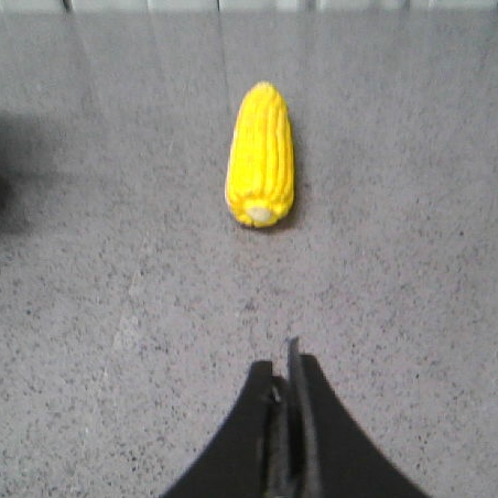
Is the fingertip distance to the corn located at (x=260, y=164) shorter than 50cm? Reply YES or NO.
YES

